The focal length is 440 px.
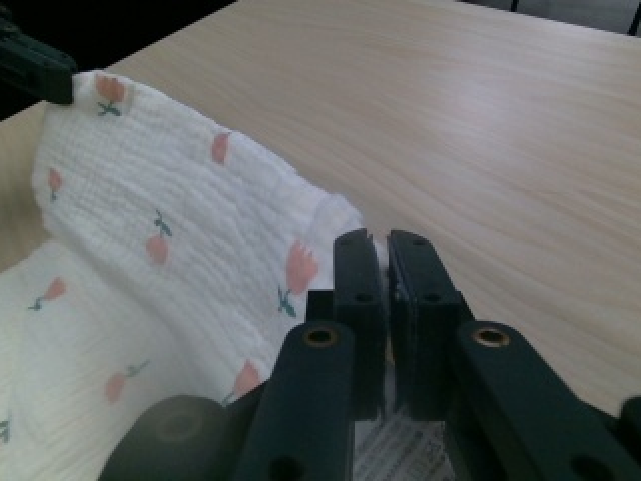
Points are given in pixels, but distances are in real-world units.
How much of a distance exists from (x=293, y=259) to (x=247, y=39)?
400mm

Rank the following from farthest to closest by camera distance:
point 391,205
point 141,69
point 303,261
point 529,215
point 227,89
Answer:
point 141,69 > point 227,89 > point 391,205 > point 529,215 > point 303,261

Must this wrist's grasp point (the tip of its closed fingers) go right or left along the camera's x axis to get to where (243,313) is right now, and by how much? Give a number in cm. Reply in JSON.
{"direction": "left", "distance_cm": 4.8}

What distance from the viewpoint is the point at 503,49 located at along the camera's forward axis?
1.164ft

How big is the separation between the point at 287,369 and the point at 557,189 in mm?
237

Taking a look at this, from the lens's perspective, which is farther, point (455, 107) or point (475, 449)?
point (455, 107)

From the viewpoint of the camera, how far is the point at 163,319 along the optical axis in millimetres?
237

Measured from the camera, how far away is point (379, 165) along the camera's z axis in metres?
0.295

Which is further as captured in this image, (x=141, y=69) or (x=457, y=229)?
(x=141, y=69)

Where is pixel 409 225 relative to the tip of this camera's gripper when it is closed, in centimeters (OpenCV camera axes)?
(3.9, -1.5, 14.3)

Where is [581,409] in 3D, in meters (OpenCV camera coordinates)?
(0.033, 0.021, 0.053)

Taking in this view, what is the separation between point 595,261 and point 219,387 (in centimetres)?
19.3

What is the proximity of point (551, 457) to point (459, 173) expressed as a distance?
0.802 feet

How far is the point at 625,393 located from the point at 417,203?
142 mm

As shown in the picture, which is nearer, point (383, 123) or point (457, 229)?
point (457, 229)

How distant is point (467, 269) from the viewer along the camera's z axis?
225mm

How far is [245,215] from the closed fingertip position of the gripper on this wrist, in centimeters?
9.7

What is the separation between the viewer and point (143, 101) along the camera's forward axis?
22.1 cm

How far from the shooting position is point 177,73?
47.0 centimetres

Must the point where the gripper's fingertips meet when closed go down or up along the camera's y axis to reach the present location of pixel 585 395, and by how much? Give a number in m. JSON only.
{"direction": "down", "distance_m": 0.057}

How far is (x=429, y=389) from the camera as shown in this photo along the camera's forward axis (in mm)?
78

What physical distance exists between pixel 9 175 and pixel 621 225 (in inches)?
18.97

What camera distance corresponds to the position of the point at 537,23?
371 millimetres

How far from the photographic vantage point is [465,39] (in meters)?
0.380

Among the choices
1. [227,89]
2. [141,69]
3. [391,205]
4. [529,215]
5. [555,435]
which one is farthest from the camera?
[141,69]

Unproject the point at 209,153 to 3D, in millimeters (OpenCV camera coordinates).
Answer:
(-54, -42, 214)

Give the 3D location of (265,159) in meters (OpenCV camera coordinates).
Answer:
(-0.024, -0.036, 0.192)
